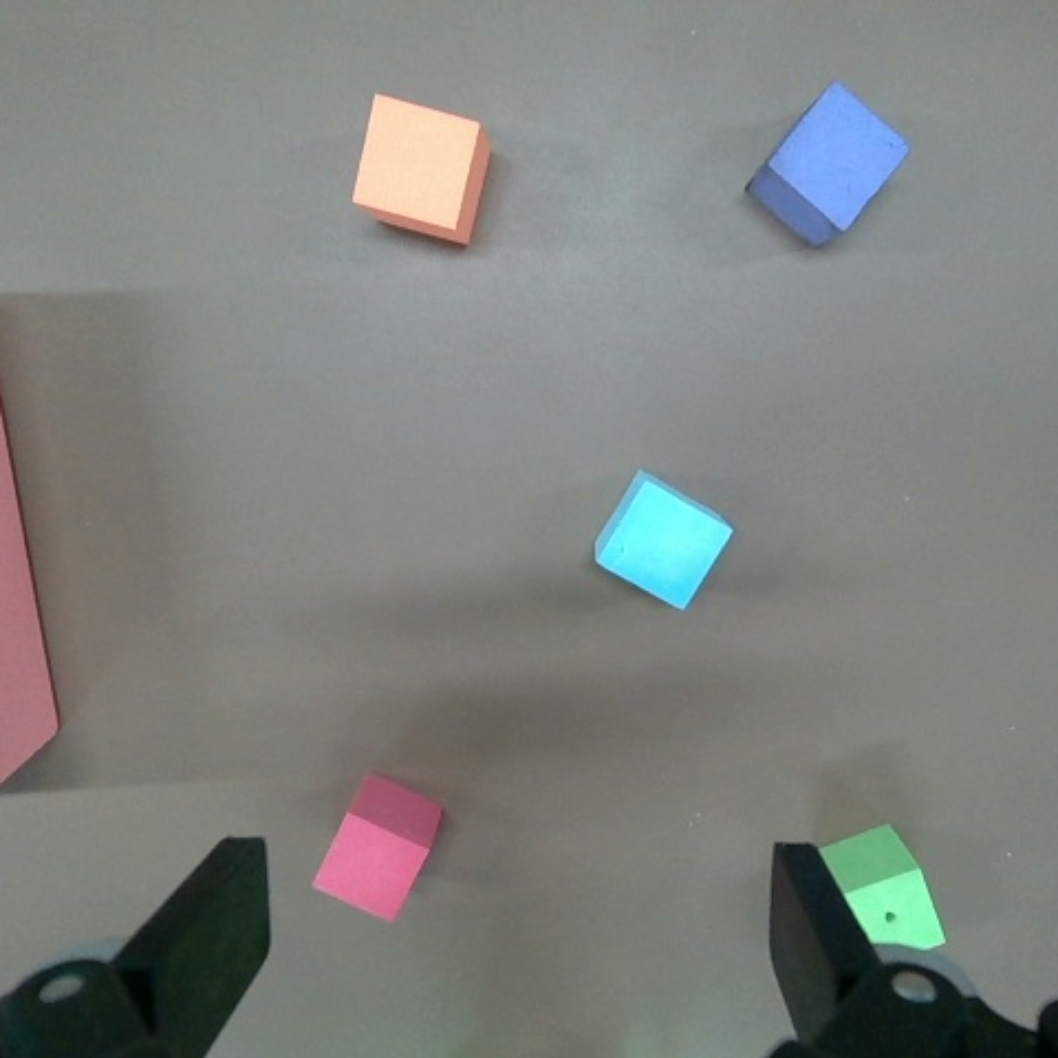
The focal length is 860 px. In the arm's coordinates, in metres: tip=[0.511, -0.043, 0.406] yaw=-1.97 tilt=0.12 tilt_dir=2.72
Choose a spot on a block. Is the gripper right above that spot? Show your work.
Block: pixel (838, 155)
Going straight down, the gripper lands at: (563, 505)
Error right in the image ≈ 0.160 m
Error up in the image ≈ 0.205 m
Image right, in the arm's axes = (cos(yaw), sin(yaw)) = (cos(-1.97), sin(-1.97)) = (-0.389, -0.921)
Image up, in the arm's axes = (-sin(yaw), cos(yaw)) = (0.921, -0.389)
Move = error right · image right + error up · image up = 0.160 · (-0.389, -0.921) + 0.205 · (0.921, -0.389) = (0.127, -0.227) m
New position = tip + move = (0.511, -0.043) + (0.127, -0.227) = (0.638, -0.270) m
Distance to move = √(0.127² + (-0.227)²) = 0.260 m
Lined up (within 0.02 m)? 0.260 ≥ 0.02, so no
